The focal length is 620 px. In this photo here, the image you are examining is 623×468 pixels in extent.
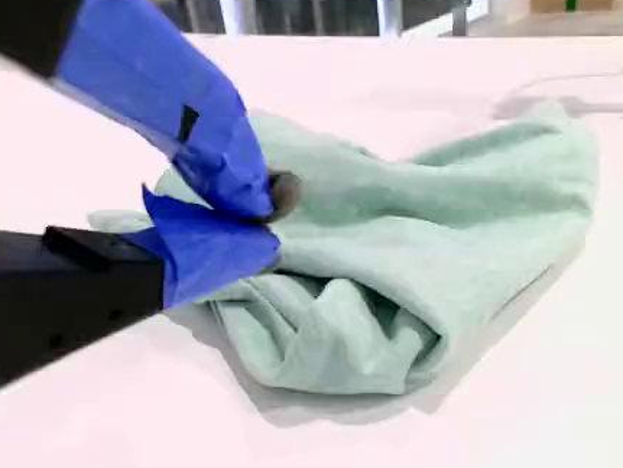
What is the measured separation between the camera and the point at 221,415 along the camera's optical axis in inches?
6.33

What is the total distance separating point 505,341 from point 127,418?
4.14 inches

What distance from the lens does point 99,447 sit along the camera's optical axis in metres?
0.156

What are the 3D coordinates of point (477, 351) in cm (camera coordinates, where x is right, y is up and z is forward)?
(4.7, -3.7, 17.3)

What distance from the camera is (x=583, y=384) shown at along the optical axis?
0.154 meters

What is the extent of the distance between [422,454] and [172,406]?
0.068 m

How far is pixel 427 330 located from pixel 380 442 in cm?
3.1

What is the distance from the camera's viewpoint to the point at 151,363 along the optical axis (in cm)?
18.8

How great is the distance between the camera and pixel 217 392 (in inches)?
6.70

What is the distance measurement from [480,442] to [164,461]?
2.90 inches

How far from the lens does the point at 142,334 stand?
8.02 inches

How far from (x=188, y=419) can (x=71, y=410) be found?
0.034 meters

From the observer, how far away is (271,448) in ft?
0.482

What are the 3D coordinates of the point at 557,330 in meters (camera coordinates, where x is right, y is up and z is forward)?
(0.072, -0.031, 0.178)

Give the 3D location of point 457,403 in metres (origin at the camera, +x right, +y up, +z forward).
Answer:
(0.037, -0.047, 0.154)

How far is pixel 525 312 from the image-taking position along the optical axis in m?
0.189

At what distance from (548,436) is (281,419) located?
0.208 ft

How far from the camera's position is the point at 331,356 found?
147 mm
